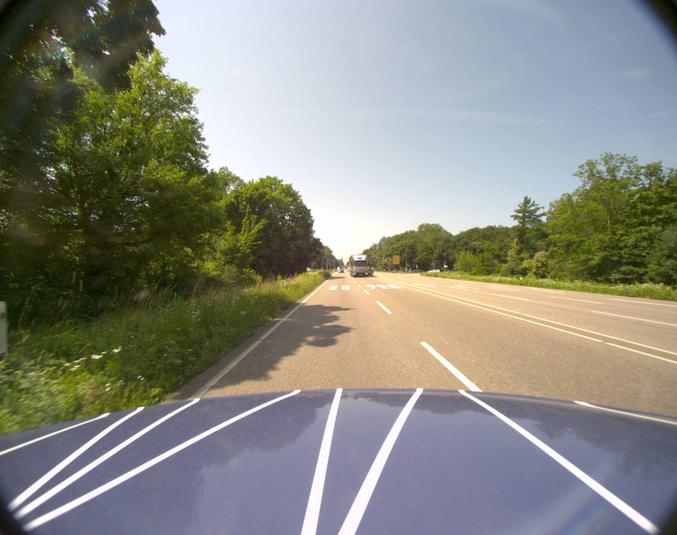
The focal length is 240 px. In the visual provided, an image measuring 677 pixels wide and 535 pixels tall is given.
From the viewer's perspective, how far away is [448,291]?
55.2ft

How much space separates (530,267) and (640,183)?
3375 cm

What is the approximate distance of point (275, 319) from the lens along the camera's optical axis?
26.7 feet

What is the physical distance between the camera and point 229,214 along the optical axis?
1124 inches

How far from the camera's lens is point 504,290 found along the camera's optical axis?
20.5 metres

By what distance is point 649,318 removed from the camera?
8.79 m

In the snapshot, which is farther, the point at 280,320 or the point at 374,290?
the point at 374,290

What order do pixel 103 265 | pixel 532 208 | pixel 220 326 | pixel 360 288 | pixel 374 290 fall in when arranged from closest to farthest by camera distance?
pixel 220 326, pixel 103 265, pixel 374 290, pixel 360 288, pixel 532 208

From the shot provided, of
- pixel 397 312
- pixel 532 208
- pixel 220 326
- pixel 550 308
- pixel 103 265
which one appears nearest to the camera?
pixel 220 326

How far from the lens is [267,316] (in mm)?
8116

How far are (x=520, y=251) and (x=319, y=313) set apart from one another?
75.6 metres

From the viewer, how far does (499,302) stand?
37.7ft

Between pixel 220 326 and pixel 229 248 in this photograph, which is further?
pixel 229 248

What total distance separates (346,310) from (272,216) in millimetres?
24744

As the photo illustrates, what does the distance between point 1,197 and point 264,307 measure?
8.56 metres

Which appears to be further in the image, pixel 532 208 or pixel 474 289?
pixel 532 208

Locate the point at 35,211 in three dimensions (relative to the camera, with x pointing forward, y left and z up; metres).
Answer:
(8.83, 11.31, 2.19)

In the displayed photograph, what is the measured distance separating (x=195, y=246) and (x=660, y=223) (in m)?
45.7

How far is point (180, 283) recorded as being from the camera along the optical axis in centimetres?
1613

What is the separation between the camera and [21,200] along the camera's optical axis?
7.49 meters

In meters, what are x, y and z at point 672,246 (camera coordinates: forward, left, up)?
(21.55, -30.14, 2.18)

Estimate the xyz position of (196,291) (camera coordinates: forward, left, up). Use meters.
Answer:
(16.34, 9.83, -1.45)

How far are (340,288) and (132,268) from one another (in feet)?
44.7
